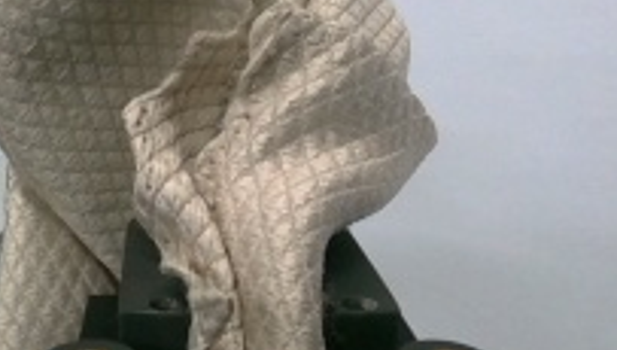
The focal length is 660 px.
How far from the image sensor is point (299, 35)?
0.089 metres

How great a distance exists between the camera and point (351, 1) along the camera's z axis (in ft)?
0.313

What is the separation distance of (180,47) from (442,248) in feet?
0.556

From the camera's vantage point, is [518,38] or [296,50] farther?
[518,38]

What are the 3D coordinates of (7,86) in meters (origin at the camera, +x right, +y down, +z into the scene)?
(-0.043, -0.013, 0.090)

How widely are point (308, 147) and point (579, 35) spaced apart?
0.805 feet

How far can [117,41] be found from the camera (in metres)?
0.092

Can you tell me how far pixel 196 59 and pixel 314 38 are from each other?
1.6cm

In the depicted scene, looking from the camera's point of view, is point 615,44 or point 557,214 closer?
point 557,214

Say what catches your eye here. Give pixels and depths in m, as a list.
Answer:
- cloth (205, 165): 0.089 m

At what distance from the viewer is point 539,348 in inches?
8.19

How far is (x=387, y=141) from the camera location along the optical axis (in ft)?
0.321

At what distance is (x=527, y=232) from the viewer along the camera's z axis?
0.785ft

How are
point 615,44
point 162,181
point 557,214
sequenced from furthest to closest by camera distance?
point 615,44, point 557,214, point 162,181

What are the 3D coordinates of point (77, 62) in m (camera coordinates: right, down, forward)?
(-0.033, -0.016, 0.091)

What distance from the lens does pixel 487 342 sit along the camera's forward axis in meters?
0.215

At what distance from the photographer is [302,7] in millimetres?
96
